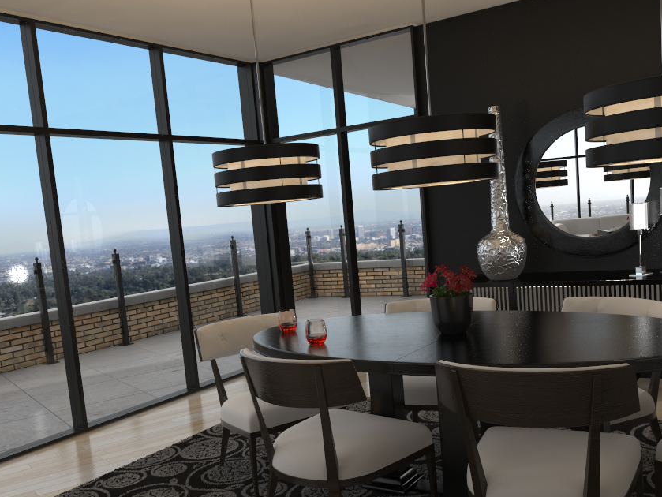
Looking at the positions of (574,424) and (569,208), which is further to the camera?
(569,208)

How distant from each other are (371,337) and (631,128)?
1346 millimetres

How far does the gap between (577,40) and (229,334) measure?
321 cm

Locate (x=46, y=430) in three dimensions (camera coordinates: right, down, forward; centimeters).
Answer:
(-187, 119, 445)

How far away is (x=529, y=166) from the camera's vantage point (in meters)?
5.22

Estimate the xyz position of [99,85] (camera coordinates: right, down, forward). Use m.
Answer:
(-1.64, -1.15, 5.00)

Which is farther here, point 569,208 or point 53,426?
point 569,208

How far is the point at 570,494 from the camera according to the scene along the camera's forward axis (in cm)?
220

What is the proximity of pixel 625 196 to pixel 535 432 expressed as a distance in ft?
9.23

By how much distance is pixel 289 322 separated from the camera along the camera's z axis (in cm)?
342

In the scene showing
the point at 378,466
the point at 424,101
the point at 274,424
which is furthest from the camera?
the point at 424,101

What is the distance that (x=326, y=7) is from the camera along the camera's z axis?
4.92 meters

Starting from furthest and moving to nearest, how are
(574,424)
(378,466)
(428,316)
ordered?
(428,316)
(378,466)
(574,424)

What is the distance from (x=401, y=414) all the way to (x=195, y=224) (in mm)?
3018

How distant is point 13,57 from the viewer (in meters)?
4.45

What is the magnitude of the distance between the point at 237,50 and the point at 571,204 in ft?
9.60

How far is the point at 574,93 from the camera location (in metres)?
5.04

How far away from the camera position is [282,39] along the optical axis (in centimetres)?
567

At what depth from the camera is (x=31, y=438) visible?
436 centimetres

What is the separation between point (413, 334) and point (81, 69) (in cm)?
320

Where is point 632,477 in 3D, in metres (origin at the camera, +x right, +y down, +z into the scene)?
(1.03, 0.79, 2.36)

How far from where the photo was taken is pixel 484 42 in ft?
17.6

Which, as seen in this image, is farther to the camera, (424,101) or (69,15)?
(424,101)
